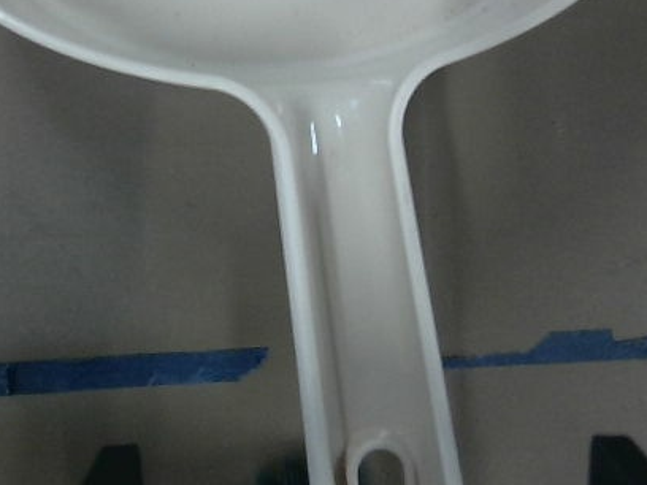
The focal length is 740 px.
Depth-wise, of the point at <346, 341> and the point at <27, 152>, the nearer is the point at <346, 341>.
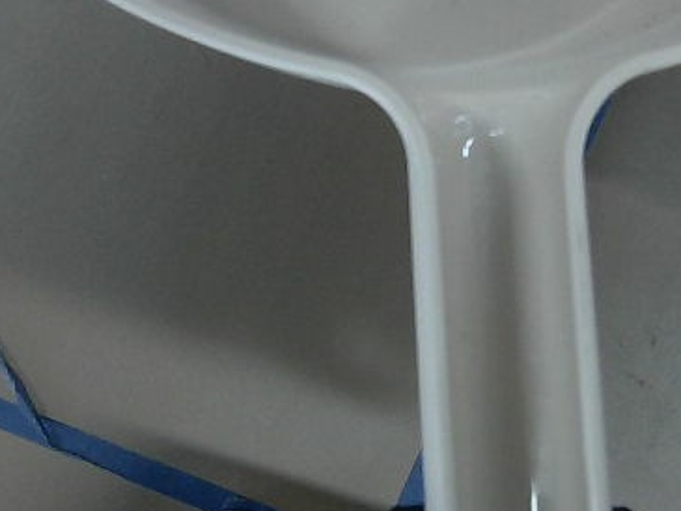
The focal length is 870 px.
Depth-wise, of the point at <517, 185> and the point at <652, 213>, the nearer is the point at <517, 185>.
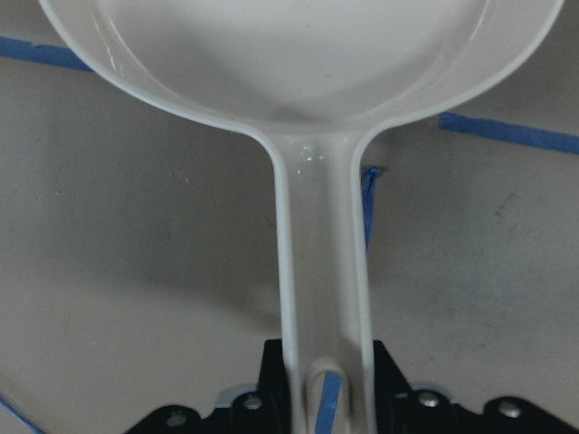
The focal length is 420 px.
Depth-wise, of the point at <266, 402> and the point at <354, 251>, the nearer is the point at <266, 402>.
